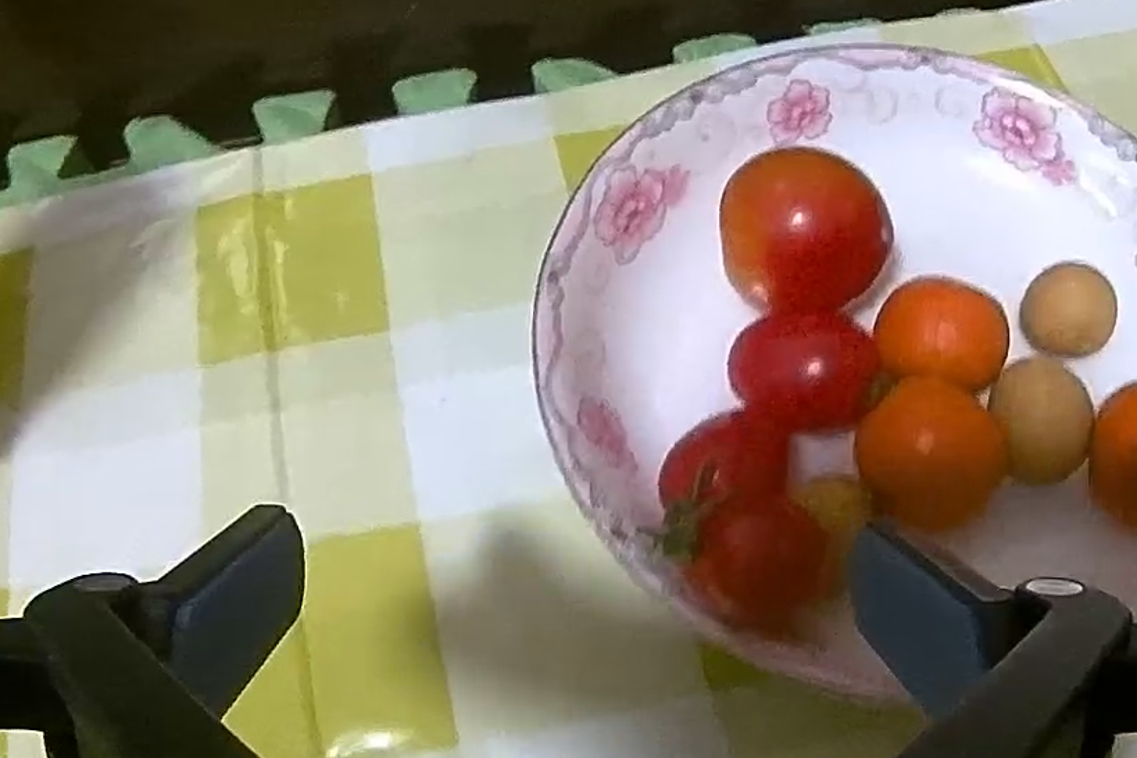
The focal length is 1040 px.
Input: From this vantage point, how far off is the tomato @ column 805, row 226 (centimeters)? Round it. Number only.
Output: 24
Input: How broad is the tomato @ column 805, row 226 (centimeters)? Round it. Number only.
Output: 4
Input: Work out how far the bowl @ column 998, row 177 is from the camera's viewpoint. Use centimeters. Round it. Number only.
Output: 28
